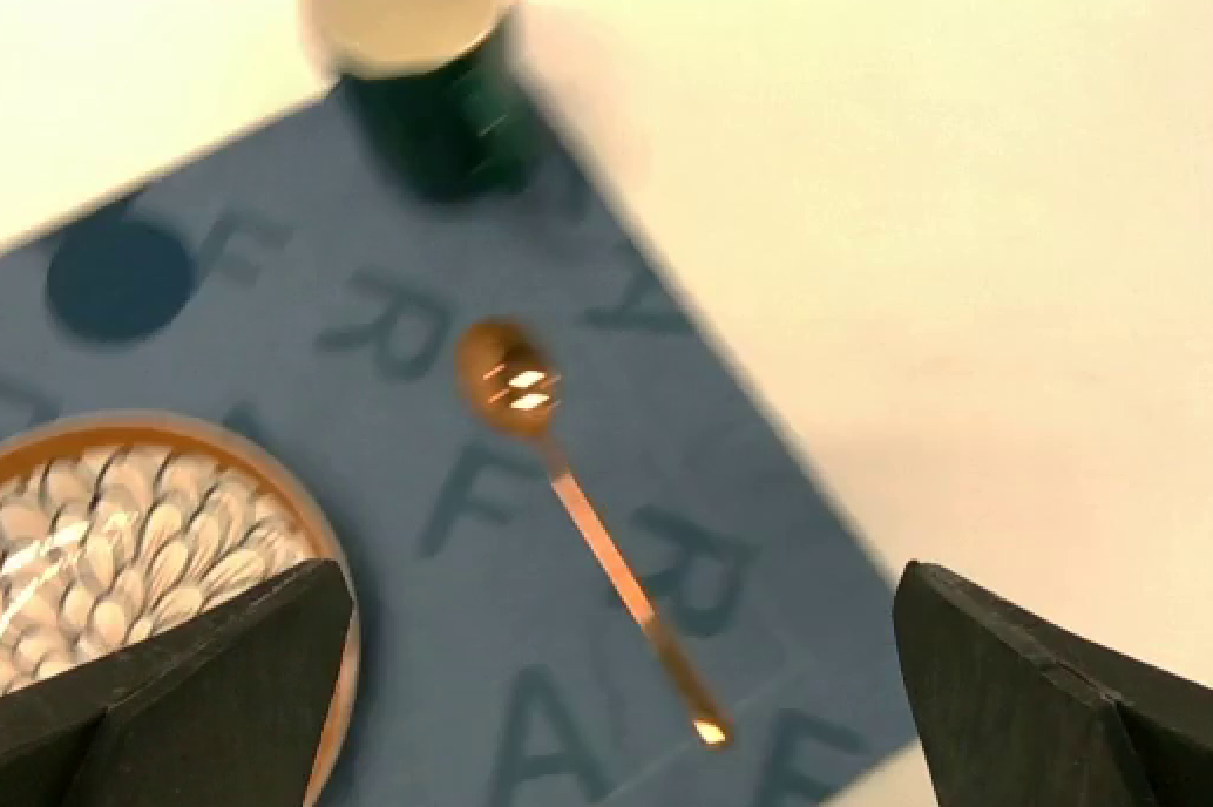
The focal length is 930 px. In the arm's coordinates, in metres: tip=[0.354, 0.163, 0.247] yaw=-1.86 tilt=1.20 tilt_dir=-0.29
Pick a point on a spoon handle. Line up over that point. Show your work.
Spoon handle: at (712, 726)
Spot straight below the gripper: (619, 701)
Gap right in the image ≈ 0.037 m
Gap up in the image ≈ -0.010 m
Image right, in the arm's axes = (cos(yaw), sin(yaw)) = (cos(-1.86), sin(-1.86)) = (-0.285, -0.958)
Image up, in the arm's axes = (-sin(yaw), cos(yaw)) = (0.958, -0.285)
Move = gap right × image right + gap up × image up = 0.037 × (-0.285, -0.958) + (-0.010) × (0.958, -0.285) = (-0.020, -0.033) m
New position = tip + move = (0.354, 0.163) + (-0.020, -0.033) = (0.334, 0.130) m
Distance to move = √((-0.020)² + (-0.033)²) = 0.039 m
Already lined up (within 0.02 m)? 0.039 ≥ 0.02, so no
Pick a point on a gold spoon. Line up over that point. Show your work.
Gold spoon: at (510, 378)
Spot straight below the gripper: (619, 701)
Gap right in the image ≈ -0.049 m
Gap up in the image ≈ 0.141 m
Image right, in the arm's axes = (cos(yaw), sin(yaw)) = (cos(-1.86), sin(-1.86)) = (-0.285, -0.958)
Image up, in the arm's axes = (-sin(yaw), cos(yaw)) = (0.958, -0.285)
Move = gap right × image right + gap up × image up = -0.049 × (-0.285, -0.958) + 0.141 × (0.958, -0.285) = (0.149, 0.007) m
New position = tip + move = (0.354, 0.163) + (0.149, 0.007) = (0.503, 0.170) m
Distance to move = √(0.149² + 0.007²) = 0.149 m
Already lined up (within 0.02 m)? 0.149 ≥ 0.02, so no
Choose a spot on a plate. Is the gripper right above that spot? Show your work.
Plate: at (87, 536)
Spot straight below the gripper: (619, 701)
Gap right in the image ≈ -0.225 m
Gap up in the image ≈ 0.067 m
Image right, in the arm's axes = (cos(yaw), sin(yaw)) = (cos(-1.86), sin(-1.86)) = (-0.285, -0.958)
Image up, in the arm's axes = (-sin(yaw), cos(yaw)) = (0.958, -0.285)
Move = gap right × image right + gap up × image up = -0.225 × (-0.285, -0.958) + 0.067 × (0.958, -0.285) = (0.128, 0.196) m
New position = tip + move = (0.354, 0.163) + (0.128, 0.196) = (0.482, 0.359) m
Distance to move = √(0.128² + 0.196²) = 0.234 m
Lined up (within 0.02 m)? 0.234 ≥ 0.02, so no
